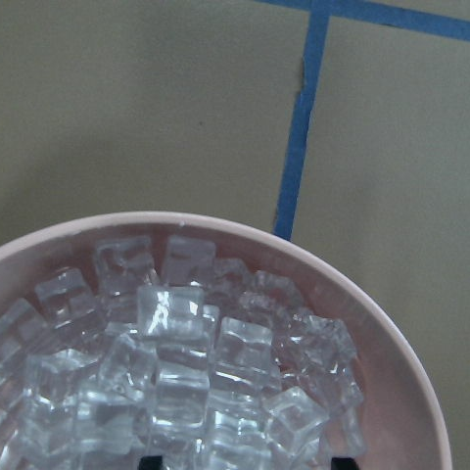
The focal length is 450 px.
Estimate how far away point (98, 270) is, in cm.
18.6
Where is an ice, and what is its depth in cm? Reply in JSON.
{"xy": [188, 261], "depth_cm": 18.1}
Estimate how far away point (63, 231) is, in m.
0.138
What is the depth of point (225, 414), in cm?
18.4
